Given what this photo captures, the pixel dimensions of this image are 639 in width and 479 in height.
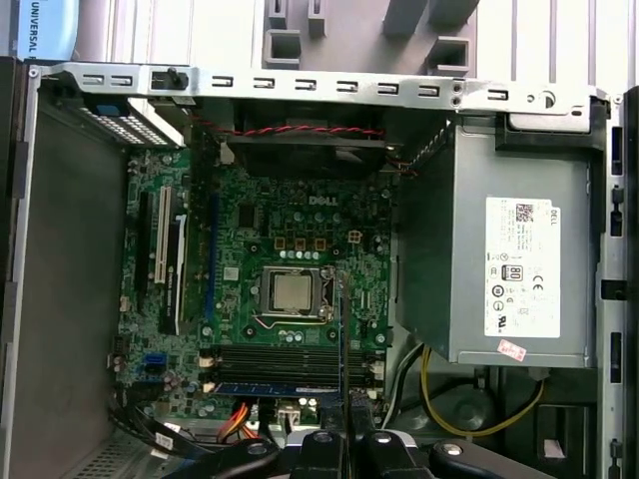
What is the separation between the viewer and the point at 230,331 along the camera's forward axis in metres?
0.357

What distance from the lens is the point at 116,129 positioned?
0.312 metres

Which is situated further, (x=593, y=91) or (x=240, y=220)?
(x=240, y=220)

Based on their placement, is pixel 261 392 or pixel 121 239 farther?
pixel 121 239

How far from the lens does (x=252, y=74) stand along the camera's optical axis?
0.208 meters

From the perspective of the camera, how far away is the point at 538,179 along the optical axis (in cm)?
22.3

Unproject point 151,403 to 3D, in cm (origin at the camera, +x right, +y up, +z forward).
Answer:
(-14.5, -14.0, 34.4)

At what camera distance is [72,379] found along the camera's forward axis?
29.6 cm

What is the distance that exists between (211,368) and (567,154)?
0.310 m

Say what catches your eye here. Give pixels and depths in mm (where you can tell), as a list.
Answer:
- ram (339, 330)
- blue stick (271, 387): 339 mm

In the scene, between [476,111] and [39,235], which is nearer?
[476,111]

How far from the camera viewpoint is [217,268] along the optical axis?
360 mm

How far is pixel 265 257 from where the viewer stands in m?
0.360

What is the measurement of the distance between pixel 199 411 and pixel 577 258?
31.6 centimetres

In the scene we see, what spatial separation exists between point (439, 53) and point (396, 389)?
1.006 feet

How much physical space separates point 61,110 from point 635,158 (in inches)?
13.89

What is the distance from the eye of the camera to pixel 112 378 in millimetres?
351

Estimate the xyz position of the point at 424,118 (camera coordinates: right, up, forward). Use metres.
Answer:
(0.062, 0.073, 0.230)
